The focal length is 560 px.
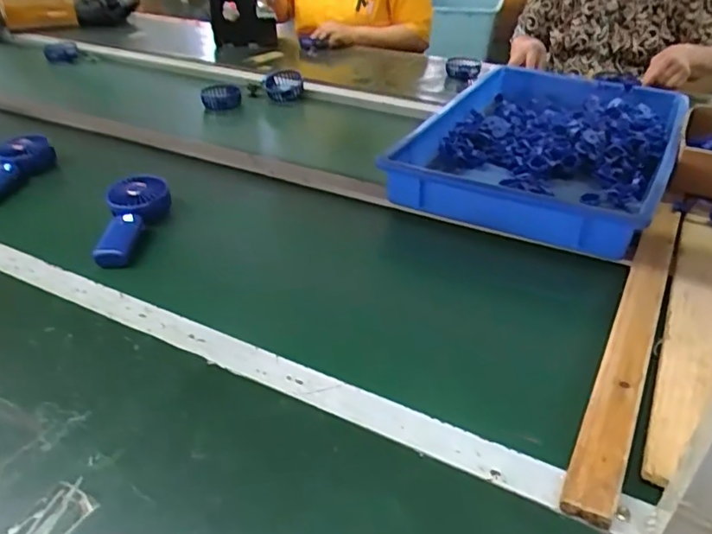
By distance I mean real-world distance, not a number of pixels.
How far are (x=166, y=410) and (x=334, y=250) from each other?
1.664 feet

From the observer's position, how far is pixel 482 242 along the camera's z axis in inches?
33.95

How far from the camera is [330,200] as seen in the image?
3.114 ft

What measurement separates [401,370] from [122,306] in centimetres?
54.3

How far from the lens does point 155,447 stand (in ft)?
1.647

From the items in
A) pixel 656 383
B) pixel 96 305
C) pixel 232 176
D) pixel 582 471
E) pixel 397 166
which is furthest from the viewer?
pixel 232 176

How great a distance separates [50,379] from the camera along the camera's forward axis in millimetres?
595

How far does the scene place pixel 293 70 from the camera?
1374 millimetres

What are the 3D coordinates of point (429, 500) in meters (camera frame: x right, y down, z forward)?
(0.059, 0.188, 0.451)

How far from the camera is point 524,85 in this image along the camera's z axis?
1.234 meters

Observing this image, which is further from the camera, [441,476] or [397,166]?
[397,166]

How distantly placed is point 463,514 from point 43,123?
122.8 centimetres

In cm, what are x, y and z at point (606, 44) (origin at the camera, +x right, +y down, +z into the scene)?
(65.3, -58.1, 146.5)

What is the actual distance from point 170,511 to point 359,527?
15.6 centimetres

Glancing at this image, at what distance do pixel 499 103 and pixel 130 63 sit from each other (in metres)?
1.095

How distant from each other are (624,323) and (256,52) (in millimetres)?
1393

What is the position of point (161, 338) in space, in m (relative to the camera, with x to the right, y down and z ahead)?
(-0.216, 0.079, 0.623)

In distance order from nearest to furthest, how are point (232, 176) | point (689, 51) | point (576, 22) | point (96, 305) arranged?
point (96, 305) < point (232, 176) < point (689, 51) < point (576, 22)

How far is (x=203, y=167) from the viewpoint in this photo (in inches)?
42.25

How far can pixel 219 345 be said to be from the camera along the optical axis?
0.610 m

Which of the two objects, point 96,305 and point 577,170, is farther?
point 577,170

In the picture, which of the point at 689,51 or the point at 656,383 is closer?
the point at 656,383

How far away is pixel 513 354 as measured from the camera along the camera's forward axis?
3.172 ft
